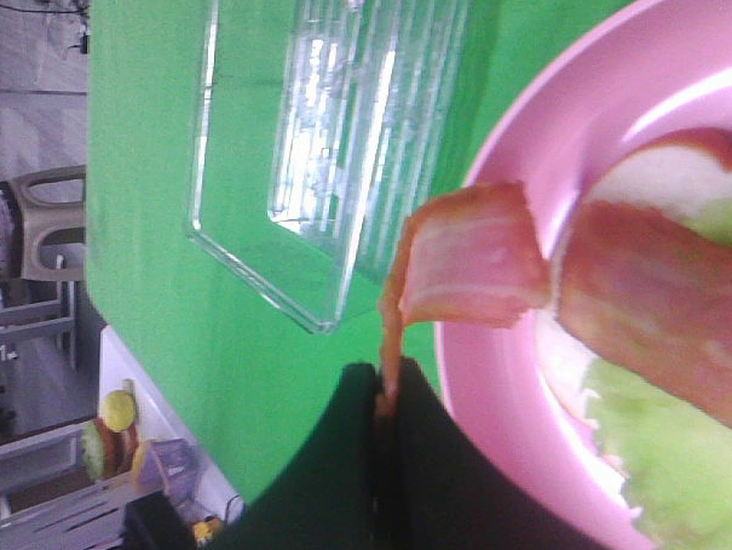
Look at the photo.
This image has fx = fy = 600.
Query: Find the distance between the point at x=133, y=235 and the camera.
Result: 529 mm.
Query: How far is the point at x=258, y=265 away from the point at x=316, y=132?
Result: 75 mm.
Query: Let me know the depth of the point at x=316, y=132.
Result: 310 mm.
